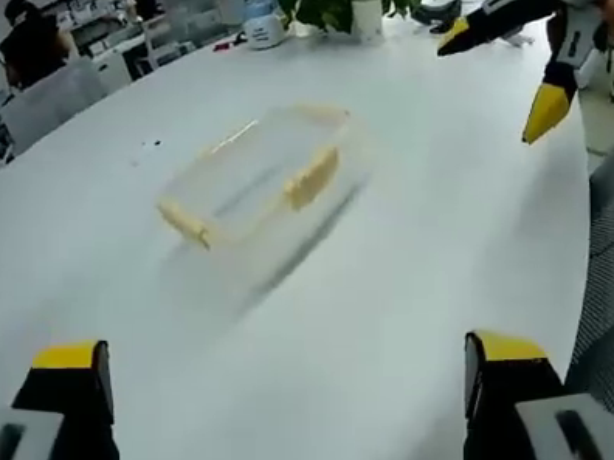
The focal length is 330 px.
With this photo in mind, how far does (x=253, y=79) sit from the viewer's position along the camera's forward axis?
0.631 metres

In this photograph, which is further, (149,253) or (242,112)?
(242,112)

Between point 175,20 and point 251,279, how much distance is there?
2.618m

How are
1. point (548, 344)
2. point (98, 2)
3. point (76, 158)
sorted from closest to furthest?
point (548, 344)
point (76, 158)
point (98, 2)

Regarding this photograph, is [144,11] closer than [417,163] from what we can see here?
No

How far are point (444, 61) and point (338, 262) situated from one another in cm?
51.5

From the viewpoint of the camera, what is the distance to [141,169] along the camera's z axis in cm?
43.8

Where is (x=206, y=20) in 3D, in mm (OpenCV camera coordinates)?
(-806, -1687, 2189)

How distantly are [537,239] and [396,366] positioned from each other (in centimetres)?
16.8

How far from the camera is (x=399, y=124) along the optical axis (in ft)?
1.316

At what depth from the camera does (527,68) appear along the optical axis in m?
0.484

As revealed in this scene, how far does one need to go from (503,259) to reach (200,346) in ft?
0.809

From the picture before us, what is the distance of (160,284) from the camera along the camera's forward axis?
0.916 ft

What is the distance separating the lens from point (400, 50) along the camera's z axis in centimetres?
62.4

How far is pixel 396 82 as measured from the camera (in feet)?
1.643

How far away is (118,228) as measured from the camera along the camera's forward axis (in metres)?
0.348

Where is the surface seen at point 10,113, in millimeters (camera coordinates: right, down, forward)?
(-1097, -389, 780)

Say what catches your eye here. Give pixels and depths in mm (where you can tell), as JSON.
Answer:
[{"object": "white table", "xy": [296, 346], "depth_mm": 221}, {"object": "clear plastic food container", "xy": [255, 174]}]
